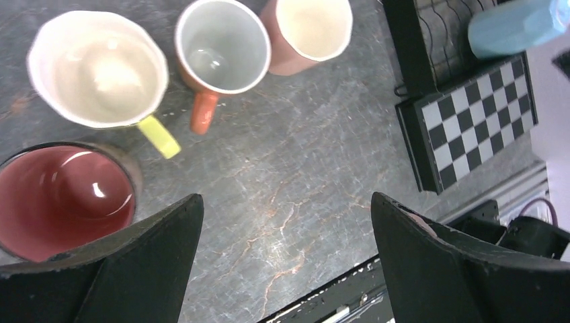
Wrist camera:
Advance the TCP 20 inches along its approach direction: would it remain short of the pink mug @ (x=307, y=25)?
=> No
What about the orange handle, within 3 inches of the jaw tips?
=> No
Do we move right or left to line up with the pink mug @ (x=307, y=25)?
=> Right
Tell me the along-axis distance from the gripper's tips to the yellow mug @ (x=97, y=67). Use inches.
=> About 6.7 inches
